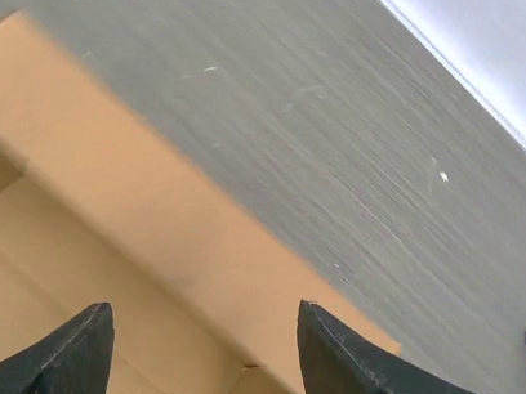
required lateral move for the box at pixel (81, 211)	Left
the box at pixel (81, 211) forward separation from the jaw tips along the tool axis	72mm
